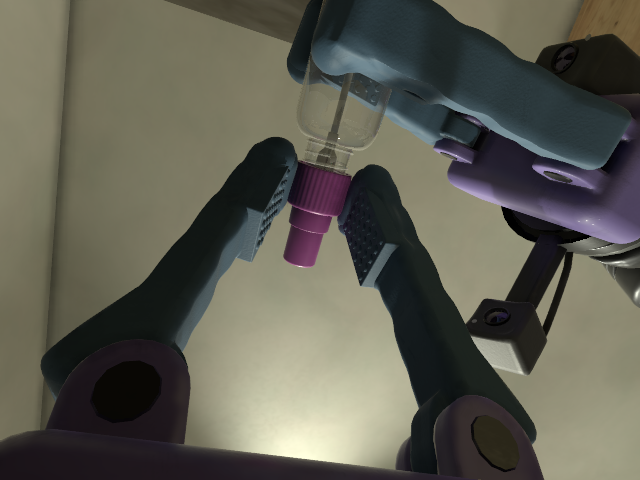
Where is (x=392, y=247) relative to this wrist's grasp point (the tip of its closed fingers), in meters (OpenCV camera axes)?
(0.022, 0.023, -0.031)

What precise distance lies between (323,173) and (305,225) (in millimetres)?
21

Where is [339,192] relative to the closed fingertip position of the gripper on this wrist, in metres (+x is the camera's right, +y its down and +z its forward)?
(0.007, 0.004, -0.009)

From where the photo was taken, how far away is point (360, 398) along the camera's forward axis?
129.7 centimetres

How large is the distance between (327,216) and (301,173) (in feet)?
0.06

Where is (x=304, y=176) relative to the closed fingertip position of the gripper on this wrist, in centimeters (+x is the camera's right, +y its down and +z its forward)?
(-0.5, -0.1, -1.2)

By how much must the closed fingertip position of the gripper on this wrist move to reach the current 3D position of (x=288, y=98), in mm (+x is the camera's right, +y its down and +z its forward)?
(-87, -371, 823)

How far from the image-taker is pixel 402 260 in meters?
0.10

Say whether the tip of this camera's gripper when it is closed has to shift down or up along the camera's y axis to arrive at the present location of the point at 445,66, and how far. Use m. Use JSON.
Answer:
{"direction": "up", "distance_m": 0.027}

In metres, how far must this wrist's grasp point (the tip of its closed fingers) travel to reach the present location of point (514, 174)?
0.09

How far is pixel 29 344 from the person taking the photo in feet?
3.31

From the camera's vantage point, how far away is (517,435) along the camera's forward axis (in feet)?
0.22

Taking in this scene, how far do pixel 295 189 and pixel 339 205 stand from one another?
0.057 feet

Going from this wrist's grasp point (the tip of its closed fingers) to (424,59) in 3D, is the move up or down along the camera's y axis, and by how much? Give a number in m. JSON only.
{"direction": "up", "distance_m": 0.028}

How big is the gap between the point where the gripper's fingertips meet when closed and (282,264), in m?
0.98

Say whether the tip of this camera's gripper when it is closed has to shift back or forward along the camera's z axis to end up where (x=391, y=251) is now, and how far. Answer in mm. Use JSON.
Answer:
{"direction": "back", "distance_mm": 29}

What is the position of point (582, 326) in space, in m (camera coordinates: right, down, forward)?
(0.992, 0.327, 1.305)

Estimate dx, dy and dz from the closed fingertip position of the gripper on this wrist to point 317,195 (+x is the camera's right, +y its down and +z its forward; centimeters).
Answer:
(0.0, 0.5, -1.2)

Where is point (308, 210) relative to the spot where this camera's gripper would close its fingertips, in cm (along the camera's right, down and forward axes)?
(-0.4, 1.1, -1.0)

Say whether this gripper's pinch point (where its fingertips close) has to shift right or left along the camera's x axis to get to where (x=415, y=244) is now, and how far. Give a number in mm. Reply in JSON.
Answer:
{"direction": "right", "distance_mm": 30}
